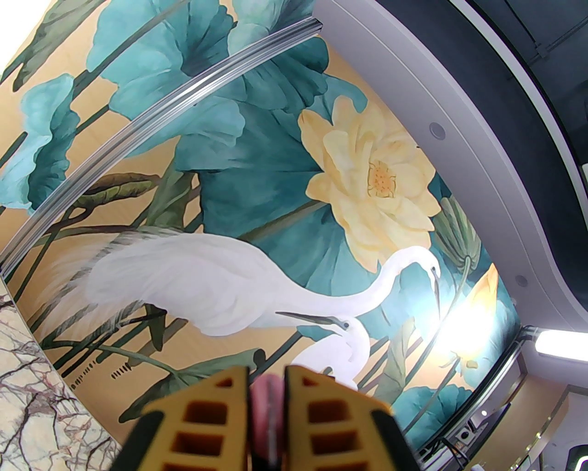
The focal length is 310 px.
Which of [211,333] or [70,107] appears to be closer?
[70,107]

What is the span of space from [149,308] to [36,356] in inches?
10.76

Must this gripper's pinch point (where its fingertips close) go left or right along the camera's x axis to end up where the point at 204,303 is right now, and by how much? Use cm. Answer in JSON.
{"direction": "left", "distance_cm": 11.1}

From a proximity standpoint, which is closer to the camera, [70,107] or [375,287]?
[70,107]

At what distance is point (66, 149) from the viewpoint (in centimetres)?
44.4

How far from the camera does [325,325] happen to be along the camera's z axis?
0.568 meters

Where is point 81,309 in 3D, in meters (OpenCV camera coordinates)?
(-0.378, 0.169, 0.520)

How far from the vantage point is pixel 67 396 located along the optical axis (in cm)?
41.7

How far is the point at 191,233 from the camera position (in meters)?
0.563

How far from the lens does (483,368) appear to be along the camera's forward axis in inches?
23.21

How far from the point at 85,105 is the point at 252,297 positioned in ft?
1.480

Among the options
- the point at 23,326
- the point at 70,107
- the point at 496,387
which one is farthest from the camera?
the point at 496,387

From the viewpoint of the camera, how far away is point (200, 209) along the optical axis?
0.569m

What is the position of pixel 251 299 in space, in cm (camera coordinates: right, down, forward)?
(-2.9, 13.6, 56.0)

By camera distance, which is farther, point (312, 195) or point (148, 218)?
point (312, 195)

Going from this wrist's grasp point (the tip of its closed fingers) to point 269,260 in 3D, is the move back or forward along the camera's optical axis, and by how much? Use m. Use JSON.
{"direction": "forward", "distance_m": 0.480}

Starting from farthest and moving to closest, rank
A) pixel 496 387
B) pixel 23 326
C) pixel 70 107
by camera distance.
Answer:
pixel 496 387
pixel 23 326
pixel 70 107

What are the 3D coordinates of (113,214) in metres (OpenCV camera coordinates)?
(-0.302, -0.023, 0.550)

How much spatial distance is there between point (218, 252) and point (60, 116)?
1.231 feet

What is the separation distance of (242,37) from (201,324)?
57.2 cm

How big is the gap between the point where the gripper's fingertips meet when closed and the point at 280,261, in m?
0.484

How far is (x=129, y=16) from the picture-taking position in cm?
30.8

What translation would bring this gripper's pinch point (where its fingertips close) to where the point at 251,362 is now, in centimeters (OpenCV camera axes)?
(-2.3, 21.4, 45.4)

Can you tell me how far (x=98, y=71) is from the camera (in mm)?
359

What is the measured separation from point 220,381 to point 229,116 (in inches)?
23.05

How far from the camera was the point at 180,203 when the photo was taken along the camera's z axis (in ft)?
1.860

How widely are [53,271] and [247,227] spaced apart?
1.401ft
